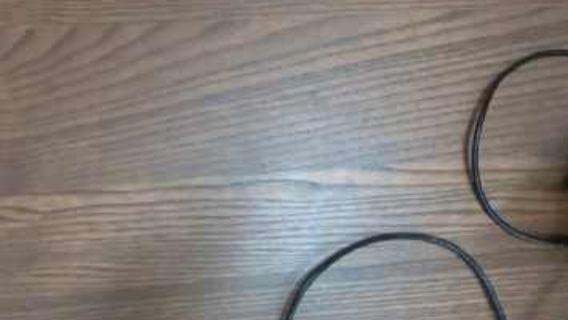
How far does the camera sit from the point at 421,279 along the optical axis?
0.378 meters

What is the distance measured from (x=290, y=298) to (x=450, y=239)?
0.128m

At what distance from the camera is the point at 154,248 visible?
0.361 metres

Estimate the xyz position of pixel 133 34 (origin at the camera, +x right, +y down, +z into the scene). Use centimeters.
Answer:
(-11.1, -9.2, 39.0)

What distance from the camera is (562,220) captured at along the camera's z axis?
39.8 centimetres

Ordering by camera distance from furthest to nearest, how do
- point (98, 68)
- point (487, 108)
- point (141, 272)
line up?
point (487, 108) → point (98, 68) → point (141, 272)

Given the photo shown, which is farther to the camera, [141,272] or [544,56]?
[544,56]

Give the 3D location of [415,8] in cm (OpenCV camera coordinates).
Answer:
(10.3, -11.9, 41.8)

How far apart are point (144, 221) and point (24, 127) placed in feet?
0.355

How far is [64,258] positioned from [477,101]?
0.327 metres

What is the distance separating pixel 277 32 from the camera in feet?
1.319

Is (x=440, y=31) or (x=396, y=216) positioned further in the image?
(x=440, y=31)

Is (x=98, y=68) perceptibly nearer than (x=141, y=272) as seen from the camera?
No

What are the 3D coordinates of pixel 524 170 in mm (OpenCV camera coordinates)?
(186, 8, 402)

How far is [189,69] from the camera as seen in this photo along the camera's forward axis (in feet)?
1.277

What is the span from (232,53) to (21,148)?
16.5cm

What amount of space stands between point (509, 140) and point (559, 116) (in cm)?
4.8

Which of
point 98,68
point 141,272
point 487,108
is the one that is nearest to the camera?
point 141,272

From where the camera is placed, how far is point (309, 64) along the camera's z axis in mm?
400

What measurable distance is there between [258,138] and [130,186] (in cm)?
9.8

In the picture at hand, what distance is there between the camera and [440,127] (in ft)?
1.317

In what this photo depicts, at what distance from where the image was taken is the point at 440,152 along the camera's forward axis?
1.304ft

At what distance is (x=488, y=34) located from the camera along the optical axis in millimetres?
421
